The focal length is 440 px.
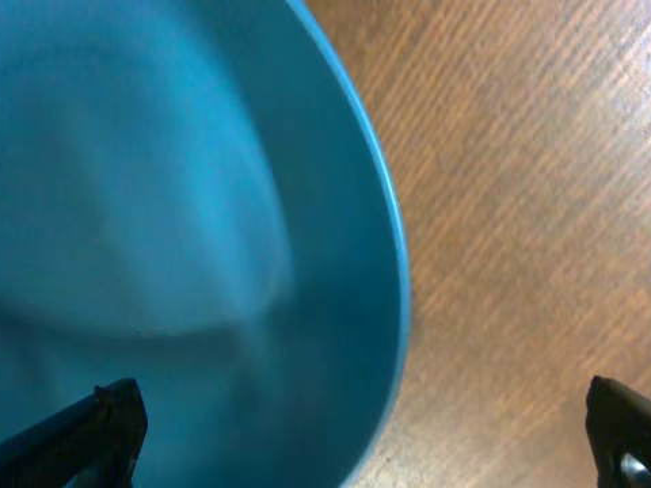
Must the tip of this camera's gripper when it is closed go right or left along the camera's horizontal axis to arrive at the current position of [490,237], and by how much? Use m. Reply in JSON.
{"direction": "right", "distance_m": 0.045}

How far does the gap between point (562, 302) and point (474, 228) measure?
0.039 metres

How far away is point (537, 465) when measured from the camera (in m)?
0.161

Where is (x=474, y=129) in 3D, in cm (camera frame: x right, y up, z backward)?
(4.2, 3.3, -12.2)

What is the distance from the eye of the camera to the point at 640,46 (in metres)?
0.107

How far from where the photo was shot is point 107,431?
0.085m

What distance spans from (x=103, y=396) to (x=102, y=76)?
94 mm

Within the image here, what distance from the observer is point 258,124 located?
0.131m

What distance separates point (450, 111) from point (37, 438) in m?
0.116

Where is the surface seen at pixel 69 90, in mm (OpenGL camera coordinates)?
(-76, 46, -136)

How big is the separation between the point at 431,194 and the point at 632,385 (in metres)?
0.097

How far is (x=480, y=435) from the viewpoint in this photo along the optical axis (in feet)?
0.527

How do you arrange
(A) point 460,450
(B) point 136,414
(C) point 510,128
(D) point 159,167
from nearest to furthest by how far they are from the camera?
(B) point 136,414
(C) point 510,128
(D) point 159,167
(A) point 460,450

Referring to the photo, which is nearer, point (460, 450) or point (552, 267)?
point (552, 267)

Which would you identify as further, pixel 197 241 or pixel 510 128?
pixel 197 241

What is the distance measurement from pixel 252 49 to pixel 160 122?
3.7 cm

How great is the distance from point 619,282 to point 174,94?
147 millimetres

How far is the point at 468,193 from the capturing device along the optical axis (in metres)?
0.129

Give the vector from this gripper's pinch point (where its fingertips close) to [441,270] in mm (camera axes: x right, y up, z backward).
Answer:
(31, 26, -45)

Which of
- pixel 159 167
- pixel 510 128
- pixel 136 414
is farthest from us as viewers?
pixel 159 167

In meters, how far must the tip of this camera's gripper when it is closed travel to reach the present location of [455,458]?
0.097

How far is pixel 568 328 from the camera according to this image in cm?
13.9

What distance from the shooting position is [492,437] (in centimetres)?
16.0

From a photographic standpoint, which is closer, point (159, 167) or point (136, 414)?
point (136, 414)

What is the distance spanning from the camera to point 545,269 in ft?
0.437

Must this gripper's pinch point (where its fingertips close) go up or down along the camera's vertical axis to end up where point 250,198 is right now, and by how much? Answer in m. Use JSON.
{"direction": "up", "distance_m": 0.049}

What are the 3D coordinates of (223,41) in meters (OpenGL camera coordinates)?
(-0.028, 0.056, -0.123)
